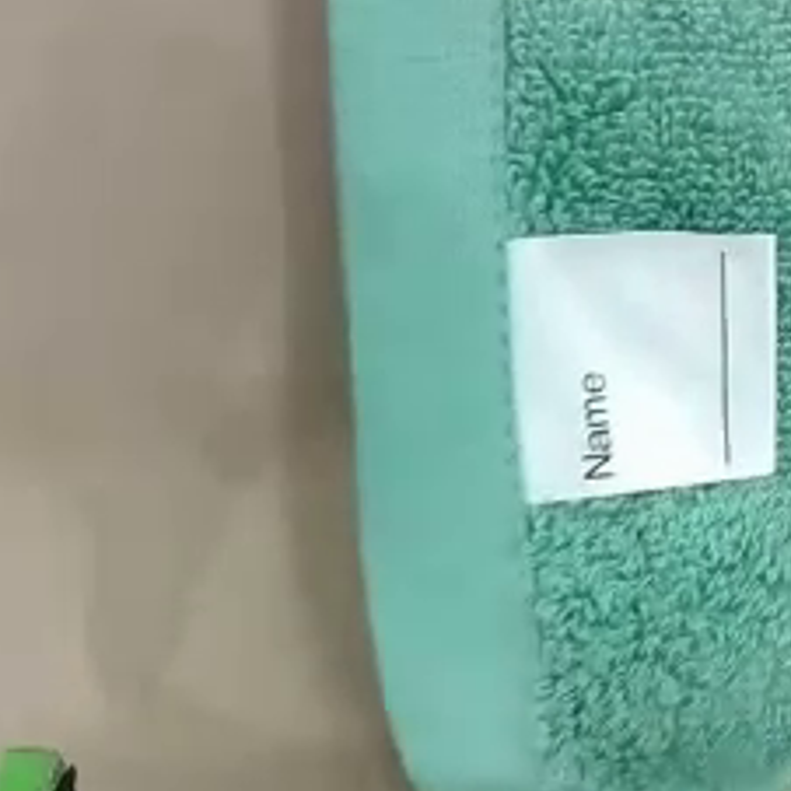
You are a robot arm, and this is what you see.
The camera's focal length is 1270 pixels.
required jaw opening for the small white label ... 0.032 meters.
